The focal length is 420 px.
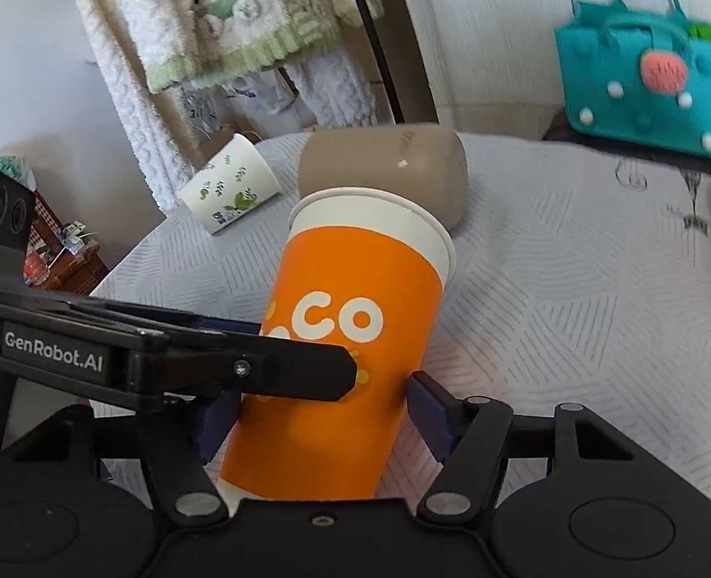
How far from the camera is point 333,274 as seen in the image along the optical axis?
0.14m

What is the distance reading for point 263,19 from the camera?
23.62 inches

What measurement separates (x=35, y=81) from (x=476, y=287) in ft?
4.53

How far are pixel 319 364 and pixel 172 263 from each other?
0.963 ft

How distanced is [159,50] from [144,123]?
29.7 centimetres

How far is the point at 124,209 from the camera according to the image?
127.4 centimetres

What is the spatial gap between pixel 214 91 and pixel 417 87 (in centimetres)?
73.0

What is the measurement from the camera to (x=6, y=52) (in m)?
0.78

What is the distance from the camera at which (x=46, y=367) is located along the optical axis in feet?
0.26

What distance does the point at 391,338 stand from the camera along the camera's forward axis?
14.1 centimetres

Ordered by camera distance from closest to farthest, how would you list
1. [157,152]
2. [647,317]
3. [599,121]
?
[647,317] → [599,121] → [157,152]

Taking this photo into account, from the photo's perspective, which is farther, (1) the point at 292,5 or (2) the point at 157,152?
(2) the point at 157,152

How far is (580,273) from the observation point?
22.7cm

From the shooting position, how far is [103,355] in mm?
84

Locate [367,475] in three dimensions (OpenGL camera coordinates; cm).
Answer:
(0.5, -6.1, -13.0)

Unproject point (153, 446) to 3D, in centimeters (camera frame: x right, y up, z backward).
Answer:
(-3.9, -3.1, -7.2)

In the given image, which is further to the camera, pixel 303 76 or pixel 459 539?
pixel 303 76

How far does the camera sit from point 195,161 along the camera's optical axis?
929mm

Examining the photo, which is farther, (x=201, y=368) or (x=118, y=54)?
(x=118, y=54)

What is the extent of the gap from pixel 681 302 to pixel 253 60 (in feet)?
2.29

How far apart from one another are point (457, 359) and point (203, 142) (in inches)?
51.21

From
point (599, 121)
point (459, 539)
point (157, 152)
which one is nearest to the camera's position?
point (459, 539)

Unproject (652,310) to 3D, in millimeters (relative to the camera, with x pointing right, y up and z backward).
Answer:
(166, -12, -194)
